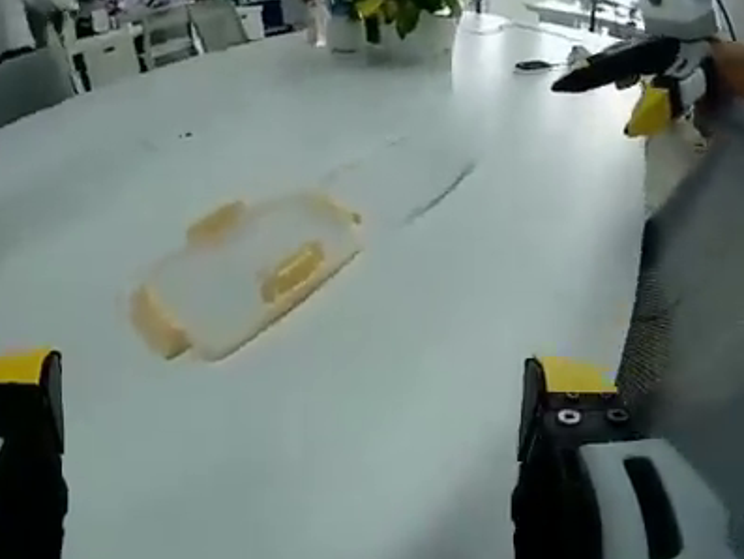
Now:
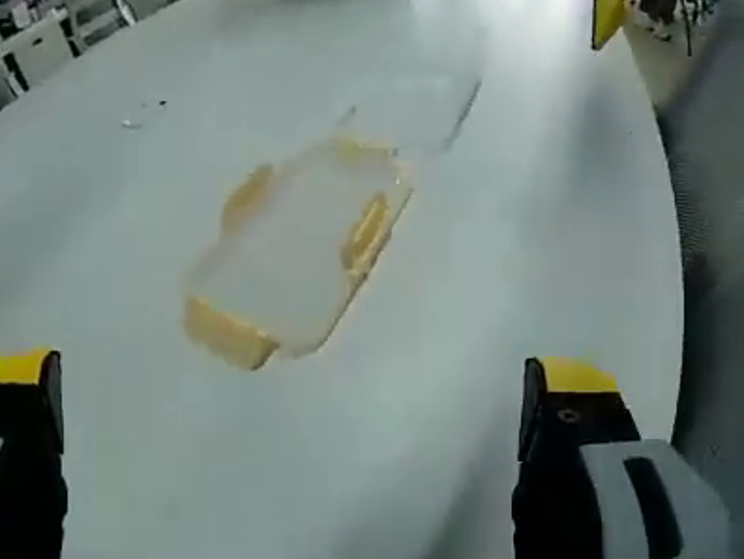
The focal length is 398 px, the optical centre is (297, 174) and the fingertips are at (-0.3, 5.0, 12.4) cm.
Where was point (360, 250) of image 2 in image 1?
[284, 289]
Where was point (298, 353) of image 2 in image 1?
[206, 357]
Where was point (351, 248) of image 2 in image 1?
[274, 284]
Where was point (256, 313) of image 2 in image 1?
[185, 316]
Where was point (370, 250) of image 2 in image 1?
[294, 291]
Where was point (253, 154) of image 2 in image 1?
[235, 191]
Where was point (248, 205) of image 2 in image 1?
[217, 232]
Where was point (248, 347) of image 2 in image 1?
[165, 340]
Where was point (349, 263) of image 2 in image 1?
[270, 297]
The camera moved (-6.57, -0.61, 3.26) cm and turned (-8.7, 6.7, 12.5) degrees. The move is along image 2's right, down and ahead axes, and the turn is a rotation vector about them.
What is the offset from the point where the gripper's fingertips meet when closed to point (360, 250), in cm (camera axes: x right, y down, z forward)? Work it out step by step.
Match in image 1: (284, 289)
Lens distortion: small
With the camera's turn undone = (284, 289) rotated by (8.7, -6.7, -12.5) degrees = (257, 232)
Shift in x = 257 − 360 = -103 px
Pixels from centre = 257 − 297 = -40 px
Depth = (focal length × move right − pixels from centre × move ahead) / shift = (398 × (-6.57) − (-40) × 3.26) / (-103) = (-2614.86 − (-130.4)) / (-103) = -2484.46 / (-103) = 24.1 cm
Right of the camera = (x − centre x) × depth / focal length = (360 − 297) × 24.1 / 398 = 3.8 cm
Down from the camera = (y − centre y) × depth / focal length = (250 − 174) × 24.1 / 398 = 4.6 cm
Offset = (right, down, depth) − fingertips = (3.8, 4.6, 24.1) − (-0.3, 5.0, 12.4) = (4.1, -0.4, 11.7) cm
Between the fingers? no
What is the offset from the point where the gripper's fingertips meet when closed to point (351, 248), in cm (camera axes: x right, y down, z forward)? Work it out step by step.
Match in image 1: (274, 284)
Lens distortion: small
With the camera's turn undone = (274, 284) rotated by (8.7, -6.7, -12.5) degrees = (246, 230)
Shift in x = 246 − 351 = -105 px
Pixels from centre = 246 − 297 = -51 px
Depth = (focal length × move right − pixels from centre × move ahead) / shift = (398 × (-6.57) − (-51) × 3.26) / (-105) = (-2614.86 − (-166.26)) / (-105) = -2448.6 / (-105) = 23.3 cm
Right of the camera = (x − centre x) × depth / focal length = (351 − 297) × 23.3 / 398 = 3.2 cm
Down from the camera = (y − centre y) × depth / focal length = (248 − 174) × 23.3 / 398 = 4.3 cm
Offset = (right, down, depth) − fingertips = (3.2, 4.3, 23.3) − (-0.3, 5.0, 12.4) = (3.5, -0.7, 10.9) cm
Between the fingers? no
